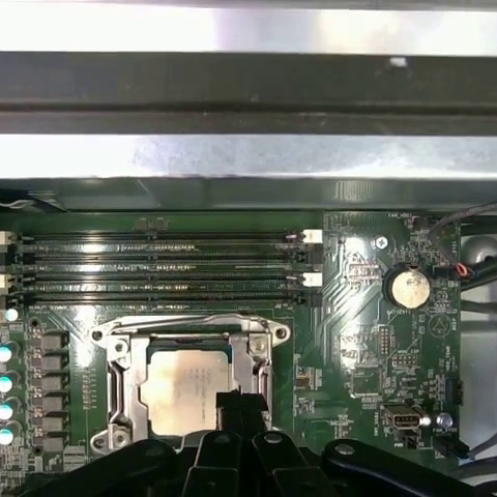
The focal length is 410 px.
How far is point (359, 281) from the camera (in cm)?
21.6
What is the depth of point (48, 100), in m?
0.06
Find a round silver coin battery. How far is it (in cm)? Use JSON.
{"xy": [405, 289], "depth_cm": 21.1}
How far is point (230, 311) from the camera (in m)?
0.21
